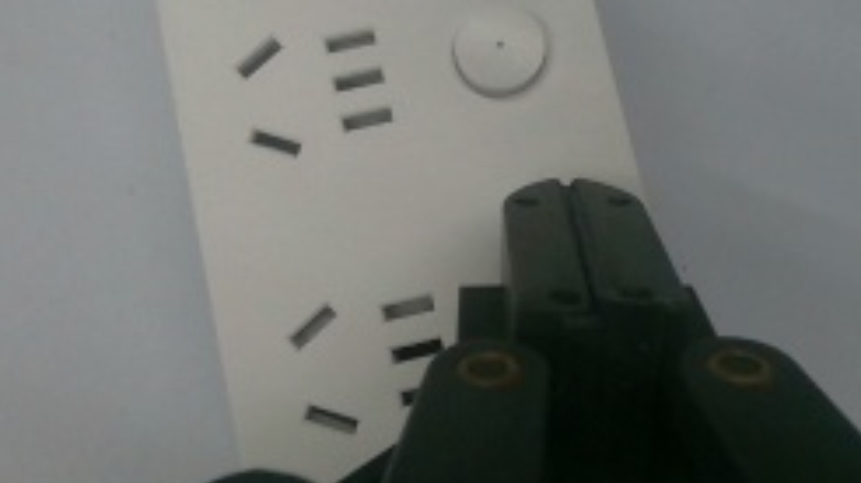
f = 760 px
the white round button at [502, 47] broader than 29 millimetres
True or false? False.
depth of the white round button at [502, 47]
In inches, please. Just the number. 4.6
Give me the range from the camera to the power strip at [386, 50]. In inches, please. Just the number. 4.6
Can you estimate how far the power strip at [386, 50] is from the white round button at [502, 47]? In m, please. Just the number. 0.018
